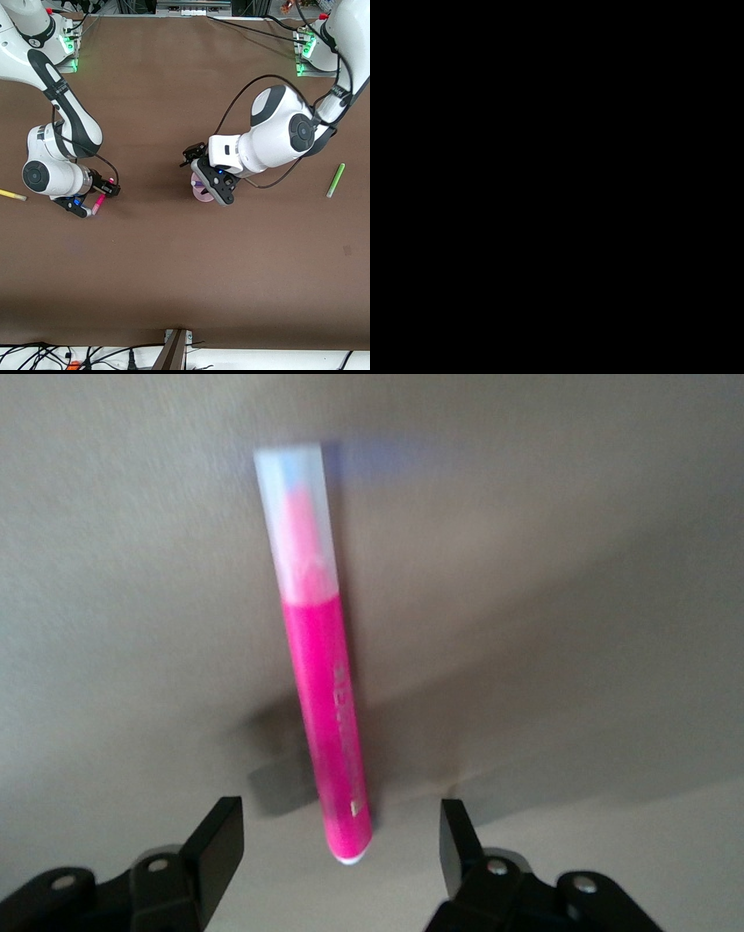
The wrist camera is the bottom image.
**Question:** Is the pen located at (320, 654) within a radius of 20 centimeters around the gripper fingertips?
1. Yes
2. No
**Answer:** 1.

